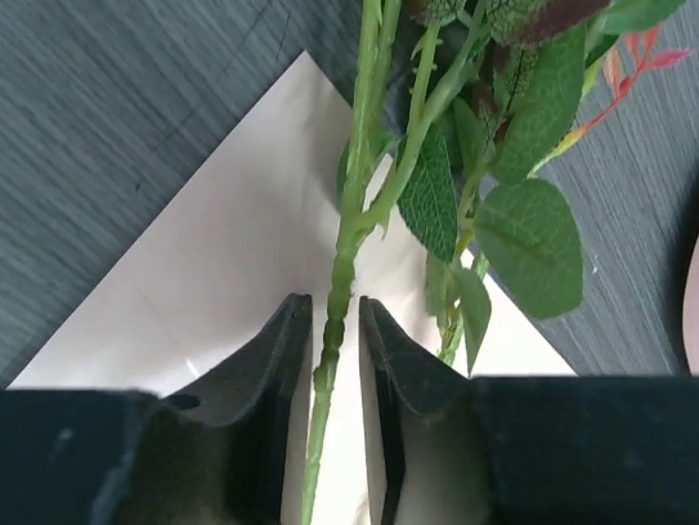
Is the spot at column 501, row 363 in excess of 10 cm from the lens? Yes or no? yes
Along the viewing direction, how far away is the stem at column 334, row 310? 14.4 cm
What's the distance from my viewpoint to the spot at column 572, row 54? 12.4 cm
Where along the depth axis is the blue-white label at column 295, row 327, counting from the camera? no blue-white label in this image
